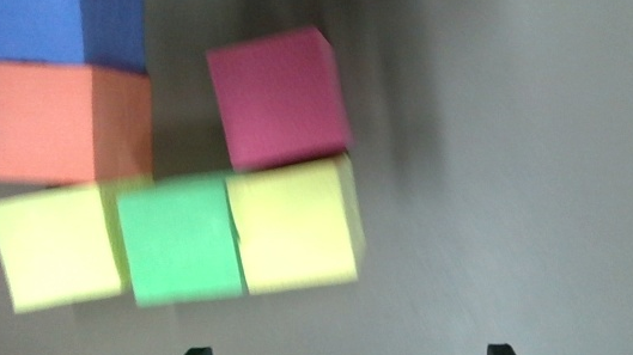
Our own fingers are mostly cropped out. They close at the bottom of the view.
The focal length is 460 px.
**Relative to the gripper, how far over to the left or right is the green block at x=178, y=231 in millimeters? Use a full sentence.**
To be in line with the green block at x=178, y=231, the fingertips should slide 94 millimetres to the left.

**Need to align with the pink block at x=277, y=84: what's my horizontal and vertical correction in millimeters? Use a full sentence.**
Pointing the fingers straight at the pink block at x=277, y=84 calls for a shift of 41 millimetres to the left and 100 millimetres up.

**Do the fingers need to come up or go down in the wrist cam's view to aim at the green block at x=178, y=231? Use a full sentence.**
Pointing the TCP at the green block at x=178, y=231 means moving it in the image up.

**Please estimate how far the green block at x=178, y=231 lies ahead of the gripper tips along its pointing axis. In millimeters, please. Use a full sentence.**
The approach-axis offset between the TCP and the green block at x=178, y=231 is 79 millimetres.

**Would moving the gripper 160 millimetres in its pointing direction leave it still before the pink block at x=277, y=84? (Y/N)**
N

